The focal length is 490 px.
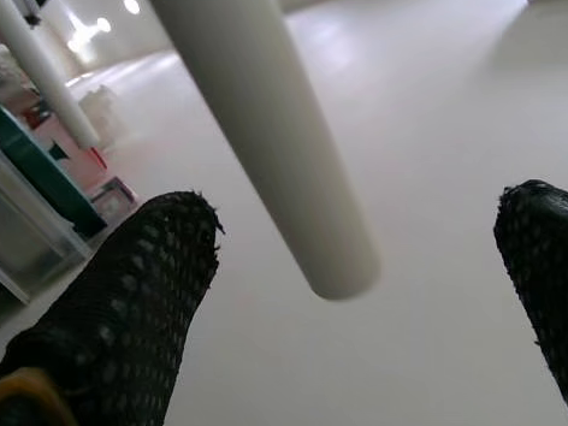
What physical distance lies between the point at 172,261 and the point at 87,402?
0.025 meters

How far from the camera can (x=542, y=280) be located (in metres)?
0.080

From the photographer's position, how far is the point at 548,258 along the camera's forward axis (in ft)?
0.255

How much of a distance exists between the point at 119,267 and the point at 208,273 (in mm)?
25

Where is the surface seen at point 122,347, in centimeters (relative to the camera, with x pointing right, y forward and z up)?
(-2.1, 6.5, -1.7)

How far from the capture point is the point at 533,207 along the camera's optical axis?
84 millimetres

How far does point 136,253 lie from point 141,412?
0.072ft

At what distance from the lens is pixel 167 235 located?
8.1 cm

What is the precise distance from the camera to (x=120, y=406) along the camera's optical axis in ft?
0.213

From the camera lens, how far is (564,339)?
0.239 ft

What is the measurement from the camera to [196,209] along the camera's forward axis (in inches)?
3.68

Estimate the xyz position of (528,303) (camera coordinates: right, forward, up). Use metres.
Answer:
(0.044, 0.086, -0.016)

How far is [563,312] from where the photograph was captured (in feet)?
0.238

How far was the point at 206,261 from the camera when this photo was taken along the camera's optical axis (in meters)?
0.092

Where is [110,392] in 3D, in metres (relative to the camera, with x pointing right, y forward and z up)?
(-0.022, 0.064, -0.023)
